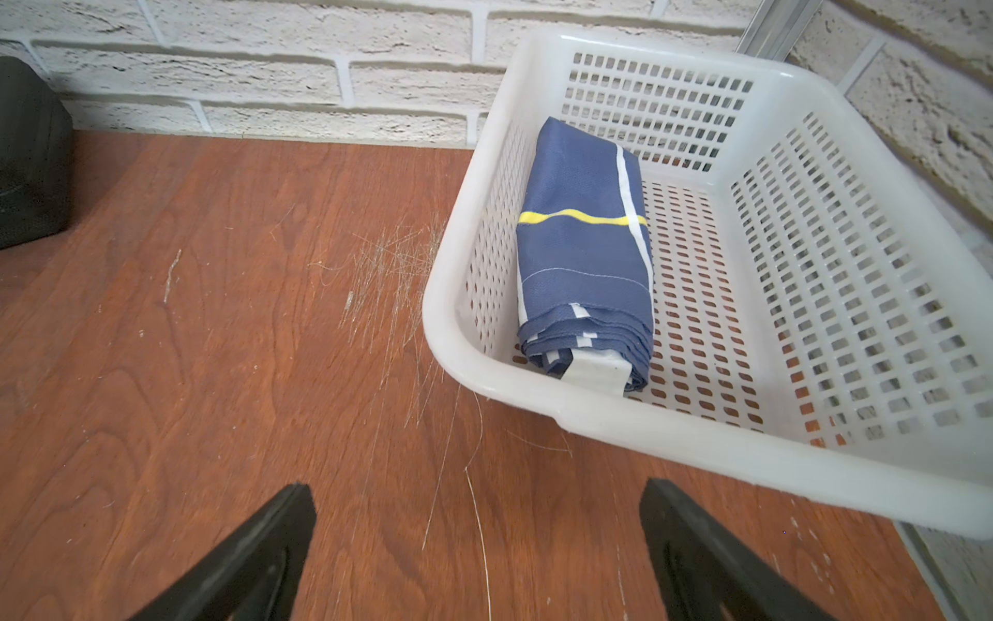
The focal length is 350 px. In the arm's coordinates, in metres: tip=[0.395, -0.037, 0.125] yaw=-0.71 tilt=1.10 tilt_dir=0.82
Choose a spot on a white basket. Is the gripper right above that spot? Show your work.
White basket: at (537, 398)
Spot straight below the gripper: (471, 545)
Gap right in the picture: about 0.020 m
Gap up in the picture: about 0.034 m
Picture right, in the arm's axes = (cos(yaw), sin(yaw)) = (cos(-0.71), sin(-0.71)) = (0.758, -0.652)
Picture up, in the arm's axes = (-sin(yaw), cos(yaw)) = (0.652, 0.758)
Move = gap right * picture right + gap up * picture up = 0.020 * (0.758, -0.652) + 0.034 * (0.652, 0.758) = (0.037, 0.013) m
Goal = tip + move = (0.395, -0.037) + (0.037, 0.013) = (0.432, -0.024) m
Length of the move = sqrt(0.037^2 + 0.013^2) = 0.039 m
Lined up (within 0.02 m)? 0.039 >= 0.02, so no
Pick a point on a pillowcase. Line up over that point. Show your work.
Pillowcase: at (584, 253)
Spot straight below the gripper: (471, 545)
Gap right in the picture: about 0.070 m
Gap up in the picture: about 0.151 m
Picture right, in the arm's axes = (cos(yaw), sin(yaw)) = (cos(-0.71), sin(-0.71)) = (0.758, -0.652)
Picture up, in the arm's axes = (-sin(yaw), cos(yaw)) = (0.652, 0.758)
Move = gap right * picture right + gap up * picture up = 0.070 * (0.758, -0.652) + 0.151 * (0.652, 0.758) = (0.152, 0.069) m
Goal = tip + move = (0.395, -0.037) + (0.152, 0.069) = (0.547, 0.032) m
Length of the move = sqrt(0.152^2 + 0.069^2) = 0.167 m
Lined up already (within 0.02 m)? 0.167 >= 0.02, so no
